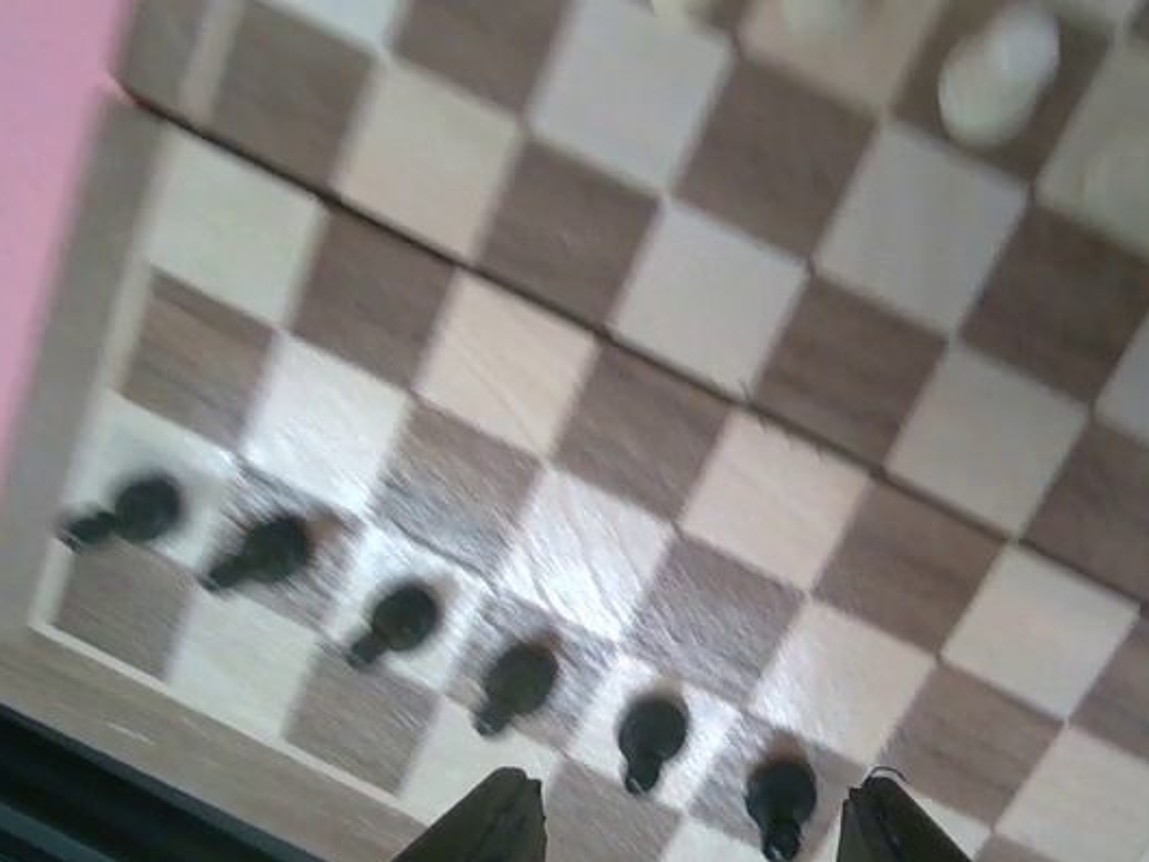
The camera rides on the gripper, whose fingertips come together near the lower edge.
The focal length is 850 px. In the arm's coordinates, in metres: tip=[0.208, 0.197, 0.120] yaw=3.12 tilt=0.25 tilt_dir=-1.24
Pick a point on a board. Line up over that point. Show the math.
Board: pixel (711, 294)
Spot straight below the gripper: (737, 592)
Gap right in the picture ≈ -0.006 m
Gap up in the picture ≈ 0.061 m
Picture right, in the arm's axes = (cos(yaw), sin(yaw)) = (cos(3.12), sin(3.12)) = (-1.000, 0.022)
Picture up, in the arm's axes = (-sin(yaw), cos(yaw)) = (-0.022, -1.000)
Move = gap right × picture right + gap up × picture up = -0.006 × (-1.000, 0.022) + 0.061 × (-0.022, -1.000) = (0.005, -0.061) m
New position = tip + move = (0.208, 0.197) + (0.005, -0.061) = (0.213, 0.136) m
Distance to move = √(0.005² + (-0.061)²) = 0.061 m
Lined up before the move (within 0.02 m)? 0.061 ≥ 0.02, so no
